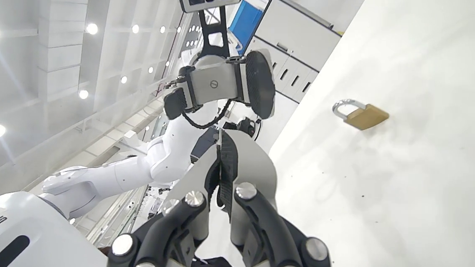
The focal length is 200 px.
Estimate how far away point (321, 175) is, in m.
0.341
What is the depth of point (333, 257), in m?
0.248
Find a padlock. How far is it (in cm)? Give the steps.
Location: (362, 116)
Edges: (336, 102), (378, 123)
Span in the image = sqrt((378 - 336)^2 + (123 - 102)^2) = 47 px
True span: about 6.3 cm
Distance from the camera = focal length * true span / span in the image = 200 * 6.3 / 47 = 26.8 cm
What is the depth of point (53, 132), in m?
4.038
